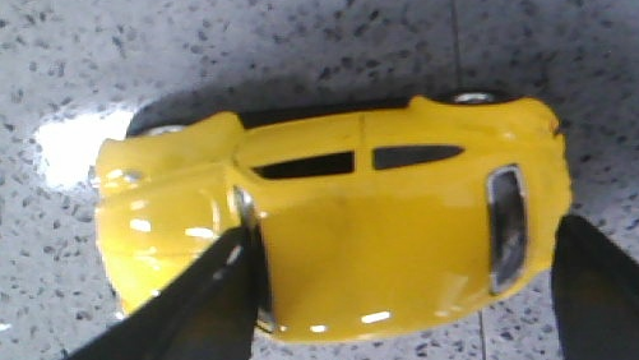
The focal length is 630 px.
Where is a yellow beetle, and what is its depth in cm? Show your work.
Position in the image: (399, 218)
Endpoints: (99, 242), (569, 202)
Size in pixels = √((569 - 99)² + (242 - 202)²) = 472 px
Real size ≈ 9.0 cm
Depth = focal length · real size / size in pixels = 630 · 9.0 / 472 = 12.0 cm
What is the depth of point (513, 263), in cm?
11.4
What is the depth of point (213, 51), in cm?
14.4
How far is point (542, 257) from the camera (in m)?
0.12
